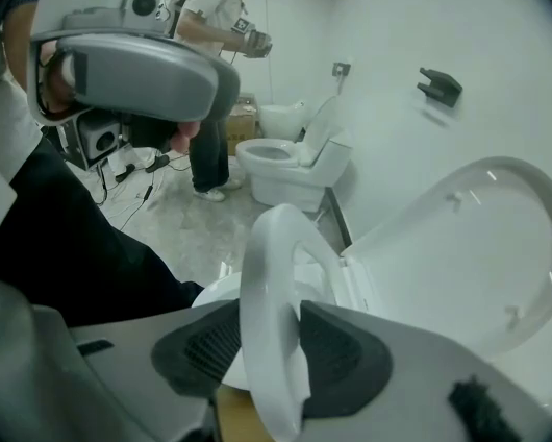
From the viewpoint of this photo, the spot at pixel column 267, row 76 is 68 inches away.
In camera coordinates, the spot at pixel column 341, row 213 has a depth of 46 inches.
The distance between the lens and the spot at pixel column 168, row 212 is 41 inches.
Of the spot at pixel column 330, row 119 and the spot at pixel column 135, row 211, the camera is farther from the spot at pixel column 135, row 211.
